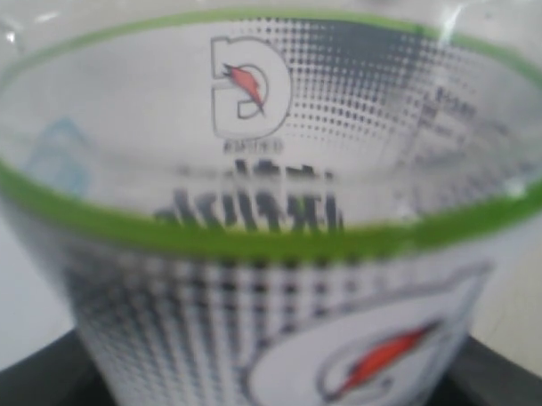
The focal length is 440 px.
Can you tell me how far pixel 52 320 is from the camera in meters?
0.22

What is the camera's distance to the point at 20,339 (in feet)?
0.71

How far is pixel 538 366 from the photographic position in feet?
0.60

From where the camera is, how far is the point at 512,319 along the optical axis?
0.643 feet

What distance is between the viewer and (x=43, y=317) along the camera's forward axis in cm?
22.3

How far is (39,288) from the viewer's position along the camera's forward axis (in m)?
0.23

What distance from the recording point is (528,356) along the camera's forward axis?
0.19 meters

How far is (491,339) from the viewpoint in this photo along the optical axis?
0.19 metres

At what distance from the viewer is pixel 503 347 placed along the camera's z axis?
0.619 feet
